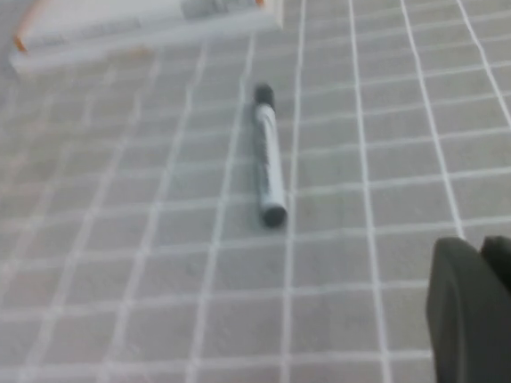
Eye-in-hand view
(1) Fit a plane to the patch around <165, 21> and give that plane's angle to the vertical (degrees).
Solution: about 21°
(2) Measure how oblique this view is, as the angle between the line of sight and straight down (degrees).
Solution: about 49°
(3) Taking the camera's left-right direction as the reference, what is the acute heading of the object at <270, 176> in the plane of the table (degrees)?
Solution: about 88°
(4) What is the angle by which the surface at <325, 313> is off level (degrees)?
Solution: about 0°
